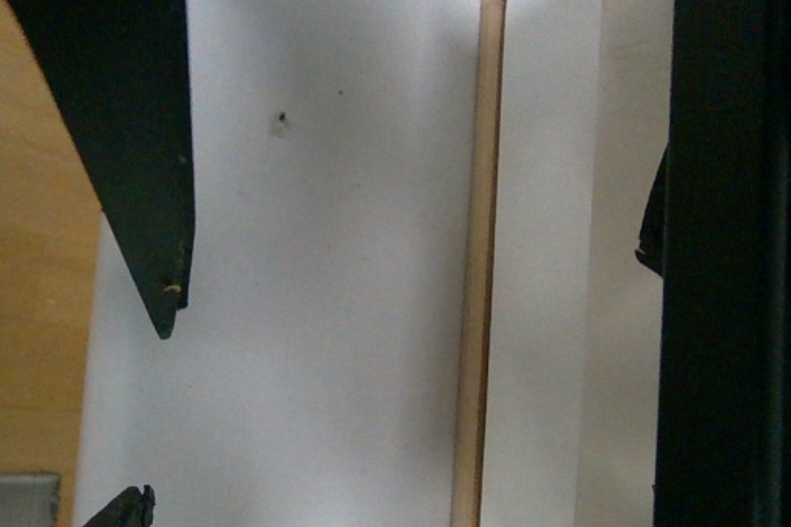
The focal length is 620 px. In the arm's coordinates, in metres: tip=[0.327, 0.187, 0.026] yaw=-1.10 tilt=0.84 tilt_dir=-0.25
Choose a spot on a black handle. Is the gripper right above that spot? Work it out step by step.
Black handle: pixel (732, 437)
Where the gripper would land: (112, 434)
Error right in the picture ≈ 0.021 m
Error up in the picture ≈ 0.011 m
Picture right, in the arm's axes = (cos(yaw), sin(yaw)) = (cos(-1.10), sin(-1.10)) = (0.454, -0.891)
Picture up, in the arm's axes = (-sin(yaw), cos(yaw)) = (0.891, 0.454)
Move = error right × picture right + error up × picture up = 0.021 × (0.454, -0.891) + 0.011 × (0.891, 0.454) = (0.019, -0.014) m
Goal = tip + move = (0.327, 0.187) + (0.019, -0.014) = (0.346, 0.173) m
Length of the move = √(0.019² + (-0.014)²) = 0.024 m
Lined up (within 0.02 m)? 0.024 ≥ 0.02, so no
